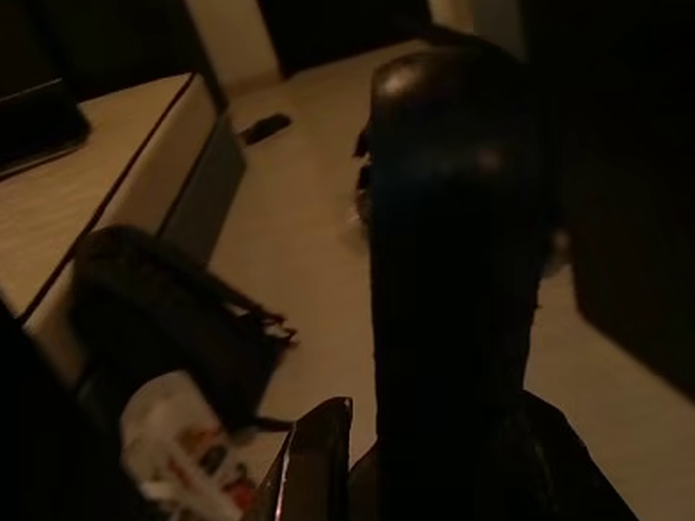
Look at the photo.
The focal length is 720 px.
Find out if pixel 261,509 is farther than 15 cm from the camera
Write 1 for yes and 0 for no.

0

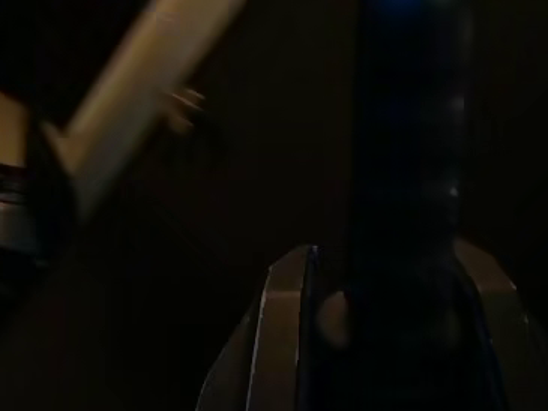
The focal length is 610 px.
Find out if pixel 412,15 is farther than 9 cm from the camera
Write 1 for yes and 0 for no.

0

